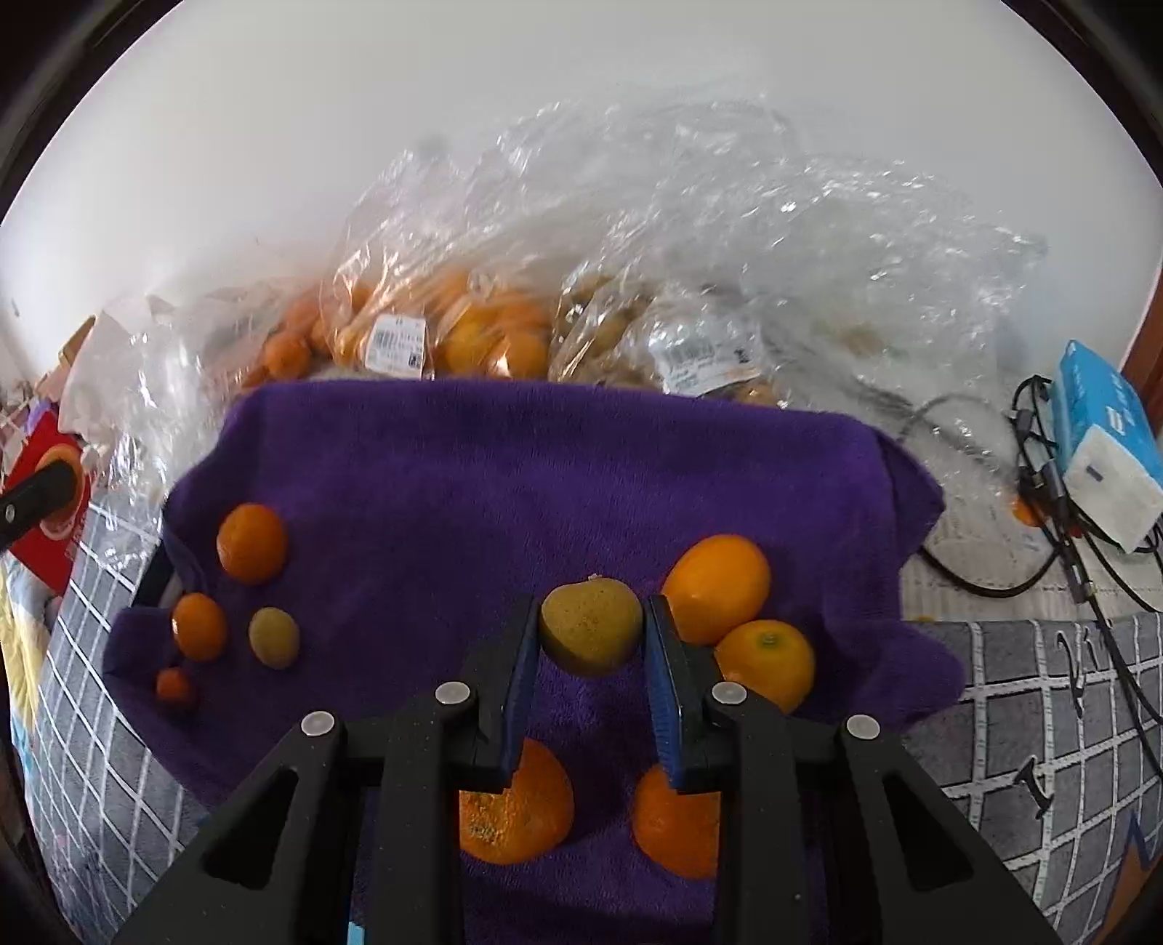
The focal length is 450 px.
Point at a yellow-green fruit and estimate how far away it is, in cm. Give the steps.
Pixel: (591, 621)
Opposite edges: (578, 583), (605, 672)
Size in pixels = √((605 − 578)² + (672 − 583)²) = 93 px
Actual size ≈ 2.4 cm
Depth = focal length × actual size / size in pixels = 450 × 2.4 / 93 = 11.6 cm
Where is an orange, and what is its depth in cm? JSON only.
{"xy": [506, 828], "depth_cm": 9.0}
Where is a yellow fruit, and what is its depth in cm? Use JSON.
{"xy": [769, 658], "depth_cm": 11.0}
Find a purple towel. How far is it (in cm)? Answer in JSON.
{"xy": [426, 503], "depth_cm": 19.2}
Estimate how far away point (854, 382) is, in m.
0.20
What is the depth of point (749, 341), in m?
0.19
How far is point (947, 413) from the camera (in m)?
0.19
